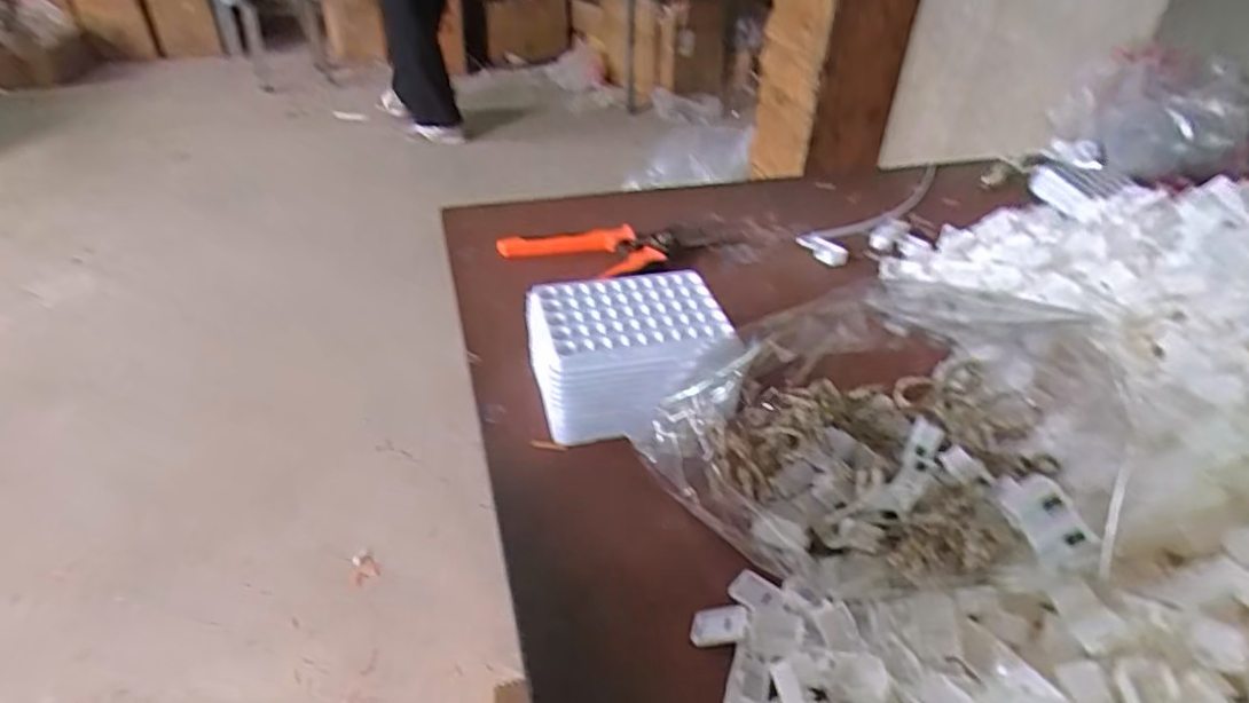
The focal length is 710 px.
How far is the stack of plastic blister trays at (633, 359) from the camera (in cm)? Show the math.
Opposite edges: (529, 349), (743, 349)
True size ~ 14.8 cm
Size in pixels = 743 - 529 = 214 px
Depth = focal length * true size / size in pixels = 710 * 14.8 / 214 = 49.1 cm
